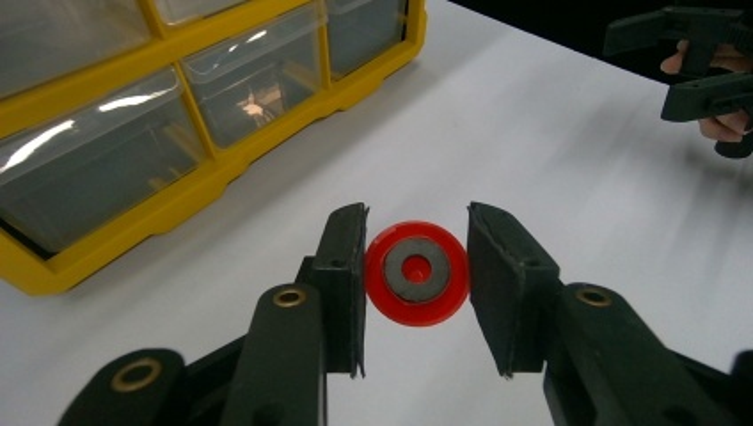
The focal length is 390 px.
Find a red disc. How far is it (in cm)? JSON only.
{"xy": [420, 315], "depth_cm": 8.8}
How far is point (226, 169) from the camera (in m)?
0.289
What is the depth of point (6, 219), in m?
0.204
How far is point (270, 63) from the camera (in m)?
0.287
